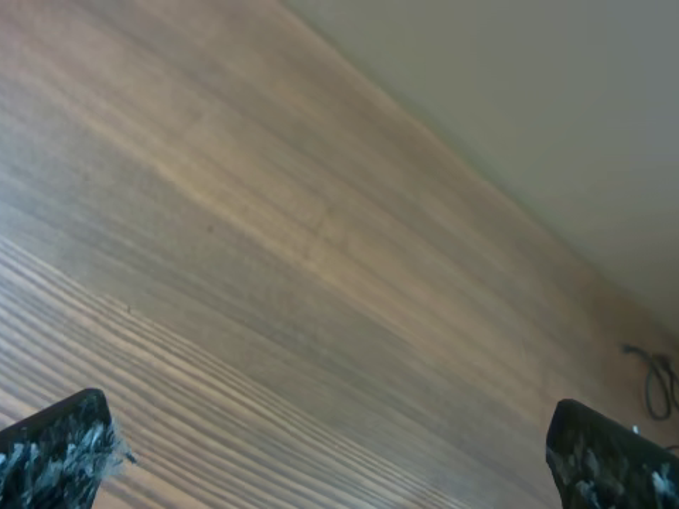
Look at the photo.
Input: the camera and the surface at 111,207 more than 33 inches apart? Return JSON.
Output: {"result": false}
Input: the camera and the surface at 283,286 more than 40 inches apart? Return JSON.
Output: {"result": false}
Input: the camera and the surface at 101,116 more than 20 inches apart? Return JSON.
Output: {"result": false}
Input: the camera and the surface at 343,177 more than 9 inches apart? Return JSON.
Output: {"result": true}
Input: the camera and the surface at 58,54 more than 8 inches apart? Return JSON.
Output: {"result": true}
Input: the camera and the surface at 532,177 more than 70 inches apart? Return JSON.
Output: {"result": false}
